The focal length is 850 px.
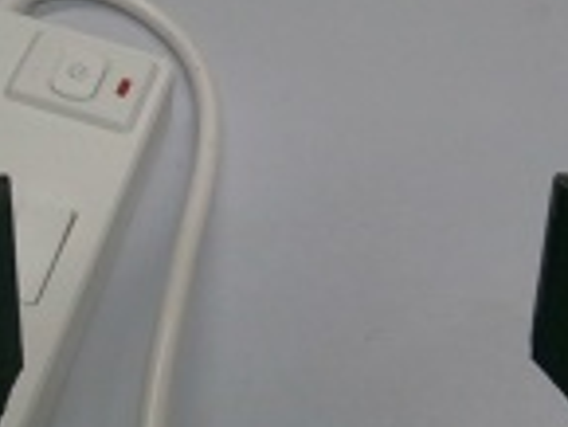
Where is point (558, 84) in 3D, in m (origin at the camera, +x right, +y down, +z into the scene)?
(0.098, -0.047, 0.315)

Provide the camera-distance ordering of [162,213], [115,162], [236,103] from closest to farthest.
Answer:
[115,162] → [162,213] → [236,103]

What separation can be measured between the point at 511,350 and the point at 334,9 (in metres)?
0.139

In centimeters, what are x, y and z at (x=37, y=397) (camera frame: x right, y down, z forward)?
(-5.8, 4.3, 19.5)

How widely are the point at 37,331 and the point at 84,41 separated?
9.5 cm

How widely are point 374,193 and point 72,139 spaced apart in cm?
9.7

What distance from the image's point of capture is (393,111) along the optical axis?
294mm

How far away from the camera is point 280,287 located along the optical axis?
0.249 metres

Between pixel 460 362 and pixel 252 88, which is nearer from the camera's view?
pixel 460 362

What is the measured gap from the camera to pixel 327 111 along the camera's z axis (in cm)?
28.8

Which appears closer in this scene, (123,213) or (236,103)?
(123,213)

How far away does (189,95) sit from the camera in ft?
0.912

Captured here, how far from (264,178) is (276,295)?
41 millimetres

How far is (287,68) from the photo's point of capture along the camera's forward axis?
295 mm

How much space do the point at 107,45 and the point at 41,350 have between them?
0.328 feet

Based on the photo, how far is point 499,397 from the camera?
0.243 meters

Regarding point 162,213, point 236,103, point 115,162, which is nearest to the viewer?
point 115,162

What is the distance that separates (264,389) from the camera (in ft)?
0.758

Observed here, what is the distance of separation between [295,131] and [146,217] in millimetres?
60

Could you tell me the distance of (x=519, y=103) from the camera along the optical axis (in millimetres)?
306

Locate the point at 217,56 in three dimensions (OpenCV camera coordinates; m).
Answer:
(-0.023, -0.054, 0.292)

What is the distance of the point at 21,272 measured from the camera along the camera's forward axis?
0.209 metres

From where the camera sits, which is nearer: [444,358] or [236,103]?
[444,358]
